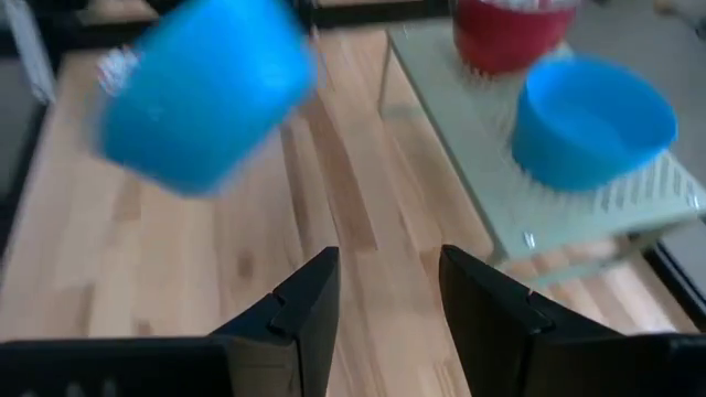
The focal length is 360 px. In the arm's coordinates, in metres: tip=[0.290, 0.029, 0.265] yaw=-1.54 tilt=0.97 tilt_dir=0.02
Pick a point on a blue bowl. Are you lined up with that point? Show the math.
Blue bowl: at (597, 120)
Going straight down, the gripper lands at: (365, 386)
Error right in the picture: about 0.221 m
Error up in the picture: about 0.208 m
Picture right, in the arm's axes = (cos(yaw), sin(yaw)) = (cos(-1.54), sin(-1.54)) = (0.031, -1.000)
Picture up, in the arm's axes = (-sin(yaw), cos(yaw)) = (1.000, 0.031)
Move = error right * picture right + error up * picture up = 0.221 * (0.031, -1.000) + 0.208 * (1.000, 0.031) = (0.215, -0.215) m
New position = tip + move = (0.290, 0.029) + (0.215, -0.215) = (0.505, -0.186) m
Distance to move = sqrt(0.215^2 + (-0.215)^2) = 0.304 m
Lined up (within 0.02 m)? 0.304 >= 0.02, so no
